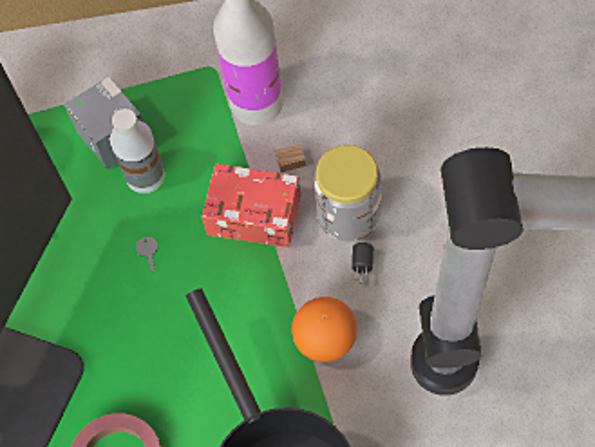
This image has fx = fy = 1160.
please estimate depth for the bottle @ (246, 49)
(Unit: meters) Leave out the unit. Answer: 1.48
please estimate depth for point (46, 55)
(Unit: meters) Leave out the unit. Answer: 1.71
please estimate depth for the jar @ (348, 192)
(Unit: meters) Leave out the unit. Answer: 1.45
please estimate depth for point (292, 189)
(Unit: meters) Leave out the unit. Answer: 1.54
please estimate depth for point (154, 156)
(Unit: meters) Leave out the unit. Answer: 1.55
